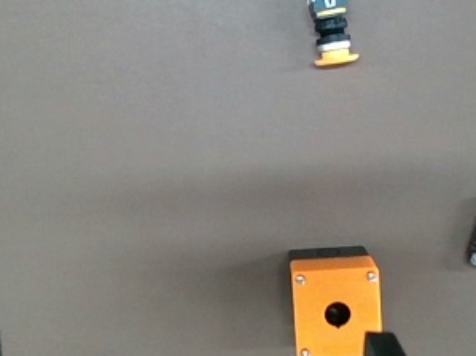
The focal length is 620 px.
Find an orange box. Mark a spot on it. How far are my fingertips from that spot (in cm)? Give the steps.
Where the fingertips would meet: pixel (187, 347), depth ~ 16.4 cm
Orange box: pixel (336, 280), depth ~ 51.0 cm
Forward = object depth - fingertip depth = 51.0 - 16.4 = 34.6 cm
Right of the fingertips ~ 10.0 cm
Down from the fingertips ~ 7.1 cm
Distance = sqrt(forward**2 + right**2 + down**2) = sqrt(34.6**2 + 10.0**2 + 7.1**2) = 36.7 cm
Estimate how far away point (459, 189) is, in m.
0.557
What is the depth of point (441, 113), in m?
0.551
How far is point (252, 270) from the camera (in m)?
0.575
